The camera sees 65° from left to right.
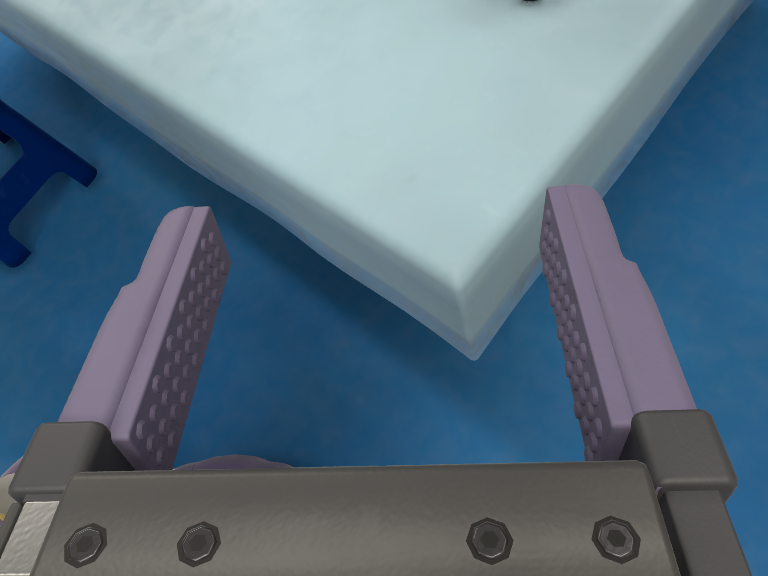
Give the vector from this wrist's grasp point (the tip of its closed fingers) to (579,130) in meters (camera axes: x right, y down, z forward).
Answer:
(0.110, -0.075, 0.206)

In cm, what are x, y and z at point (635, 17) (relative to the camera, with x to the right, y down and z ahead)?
(15.0, -16.2, 35.9)

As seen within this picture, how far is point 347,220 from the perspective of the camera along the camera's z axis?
0.35 metres

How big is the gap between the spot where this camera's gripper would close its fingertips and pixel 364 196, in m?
0.22

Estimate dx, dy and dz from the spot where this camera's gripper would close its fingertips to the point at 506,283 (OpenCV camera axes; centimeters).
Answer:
(7.6, 1.1, 23.8)

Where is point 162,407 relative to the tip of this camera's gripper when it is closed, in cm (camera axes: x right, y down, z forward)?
(-3.6, 3.3, -3.0)

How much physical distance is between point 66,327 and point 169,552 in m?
1.38

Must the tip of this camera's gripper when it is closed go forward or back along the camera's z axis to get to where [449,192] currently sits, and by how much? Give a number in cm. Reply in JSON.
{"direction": "forward", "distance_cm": 20.4}

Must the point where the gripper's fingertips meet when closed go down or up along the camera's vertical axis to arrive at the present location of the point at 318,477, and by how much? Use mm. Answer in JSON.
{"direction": "down", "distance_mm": 35}

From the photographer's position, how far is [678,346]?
99.5 centimetres

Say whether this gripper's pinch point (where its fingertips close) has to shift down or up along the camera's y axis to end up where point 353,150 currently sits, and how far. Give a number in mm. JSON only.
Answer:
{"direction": "up", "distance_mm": 69}

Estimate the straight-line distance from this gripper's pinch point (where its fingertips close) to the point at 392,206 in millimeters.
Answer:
211

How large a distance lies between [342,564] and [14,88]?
1.99 m

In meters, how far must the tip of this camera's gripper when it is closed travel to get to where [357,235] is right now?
0.23

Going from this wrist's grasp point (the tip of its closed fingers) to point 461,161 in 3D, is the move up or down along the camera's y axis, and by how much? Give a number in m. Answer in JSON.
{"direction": "up", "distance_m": 0.058}

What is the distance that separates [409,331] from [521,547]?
41.22 inches

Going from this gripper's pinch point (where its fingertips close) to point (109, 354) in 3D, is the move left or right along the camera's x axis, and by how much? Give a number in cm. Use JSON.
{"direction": "left", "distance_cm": 4.4}

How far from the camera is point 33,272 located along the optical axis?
1.36 metres

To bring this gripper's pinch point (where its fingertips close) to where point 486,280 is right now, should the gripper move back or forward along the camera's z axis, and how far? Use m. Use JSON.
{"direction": "forward", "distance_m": 0.206}

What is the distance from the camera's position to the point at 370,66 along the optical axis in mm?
388
